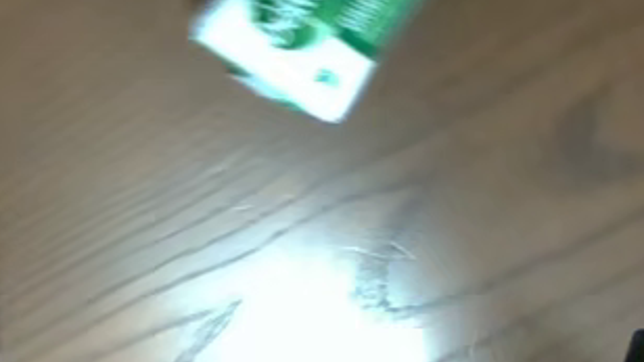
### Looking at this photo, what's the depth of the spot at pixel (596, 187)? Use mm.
It's 266 mm away.

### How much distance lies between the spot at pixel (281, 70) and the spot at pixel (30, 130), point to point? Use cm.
About 9.7 cm, straight-line.

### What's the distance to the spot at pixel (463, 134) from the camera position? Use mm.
Estimated at 255 mm.

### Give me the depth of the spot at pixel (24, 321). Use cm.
Roughly 25.7 cm.

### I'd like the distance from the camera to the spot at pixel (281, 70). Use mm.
About 212 mm from the camera.

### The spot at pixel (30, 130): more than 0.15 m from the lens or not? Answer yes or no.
yes

